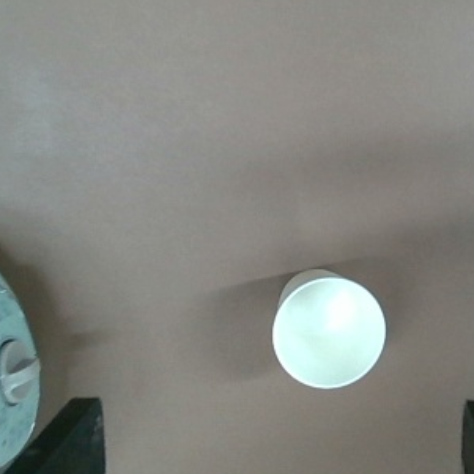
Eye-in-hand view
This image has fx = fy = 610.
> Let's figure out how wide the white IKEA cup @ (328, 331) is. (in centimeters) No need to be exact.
approx. 8 cm
